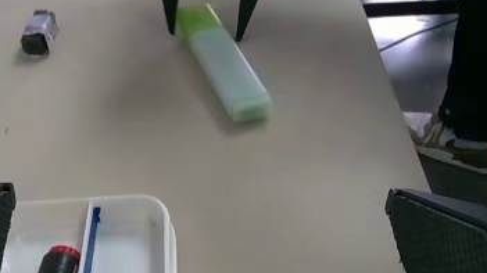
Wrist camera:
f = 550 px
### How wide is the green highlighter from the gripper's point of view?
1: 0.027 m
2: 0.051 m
1

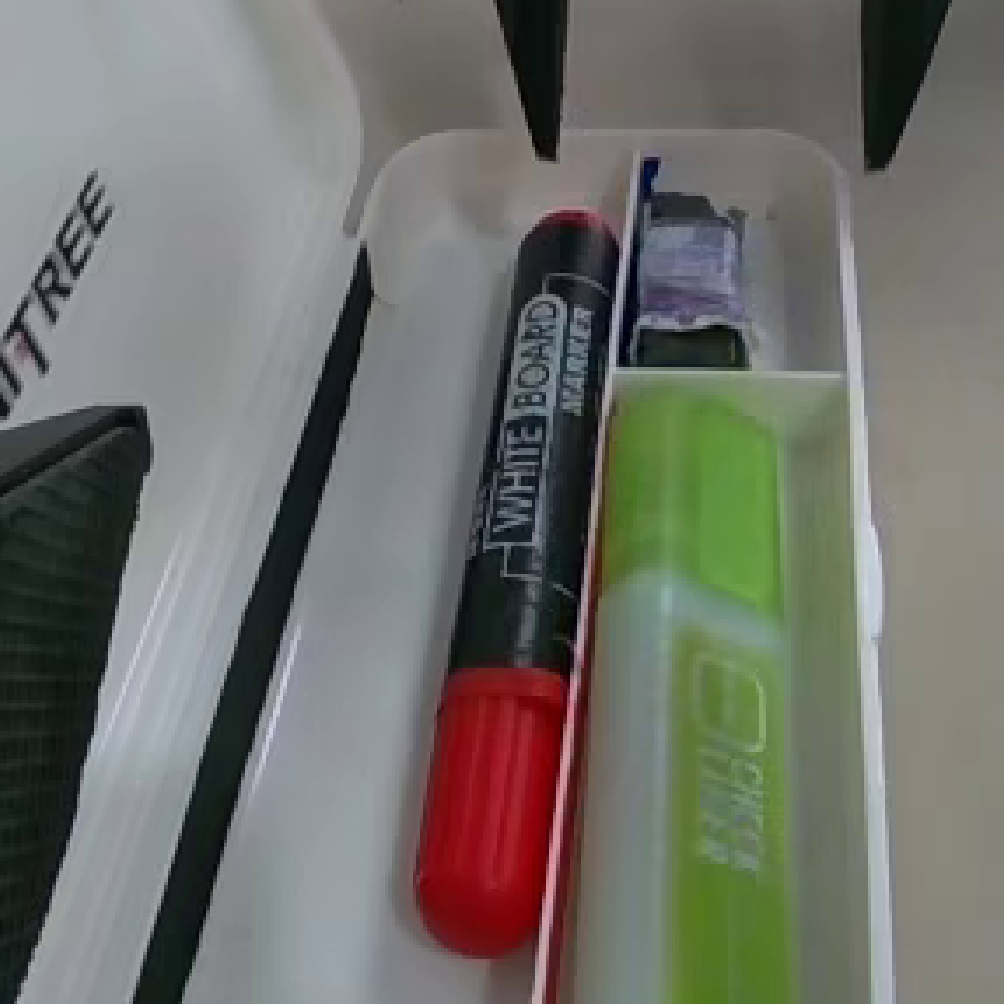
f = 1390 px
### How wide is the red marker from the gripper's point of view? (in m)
0.016 m.

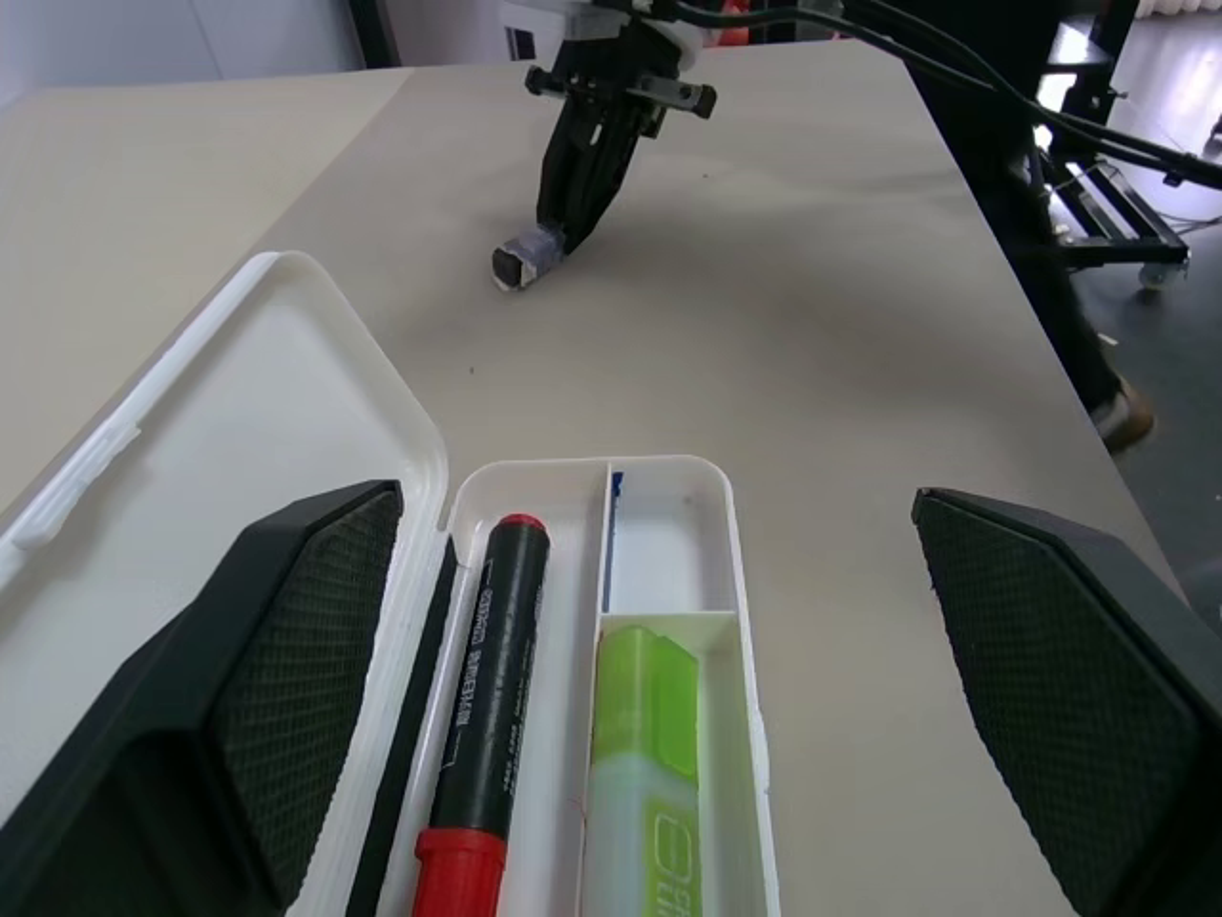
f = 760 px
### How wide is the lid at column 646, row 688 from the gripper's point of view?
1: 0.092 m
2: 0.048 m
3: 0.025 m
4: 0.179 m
3

